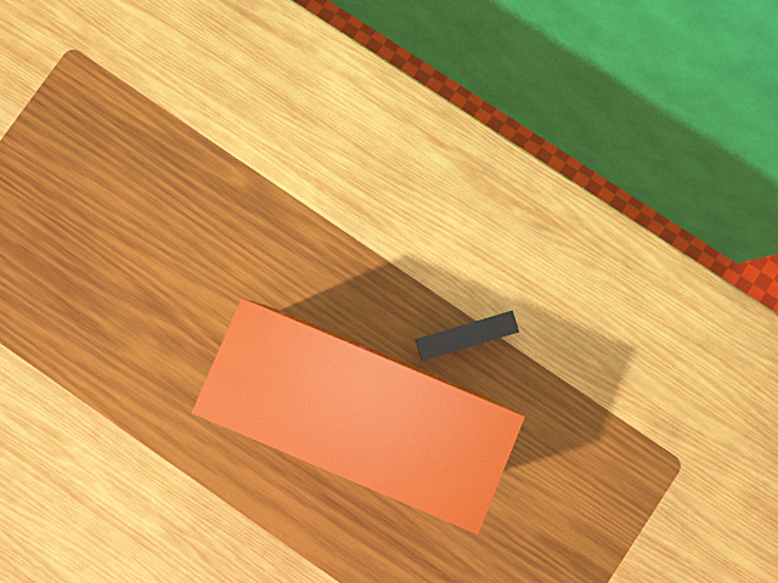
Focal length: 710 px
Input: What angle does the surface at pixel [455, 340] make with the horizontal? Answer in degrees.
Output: ~0°
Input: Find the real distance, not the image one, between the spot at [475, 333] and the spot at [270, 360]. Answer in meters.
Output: ~0.18 m
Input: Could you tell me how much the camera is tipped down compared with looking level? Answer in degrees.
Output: ~86°
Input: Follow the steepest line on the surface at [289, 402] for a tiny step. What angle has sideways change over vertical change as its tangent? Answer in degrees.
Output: ~90°
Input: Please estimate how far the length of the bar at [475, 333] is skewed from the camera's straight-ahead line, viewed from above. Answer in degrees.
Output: ~75°
